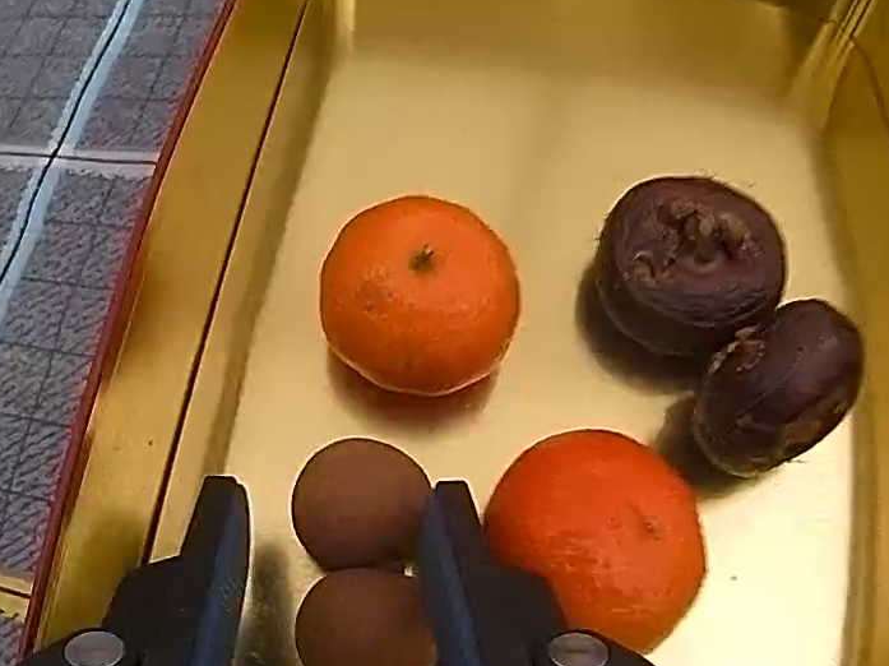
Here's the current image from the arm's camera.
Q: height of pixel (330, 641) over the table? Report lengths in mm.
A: around 21 mm
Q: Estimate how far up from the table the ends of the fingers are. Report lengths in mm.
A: around 21 mm
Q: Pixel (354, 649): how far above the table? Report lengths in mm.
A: around 21 mm
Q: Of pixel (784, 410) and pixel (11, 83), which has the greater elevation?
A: pixel (784, 410)
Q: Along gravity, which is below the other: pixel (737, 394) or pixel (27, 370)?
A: pixel (27, 370)
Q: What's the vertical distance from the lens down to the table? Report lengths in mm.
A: around 152 mm
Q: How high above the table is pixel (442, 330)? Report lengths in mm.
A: around 27 mm
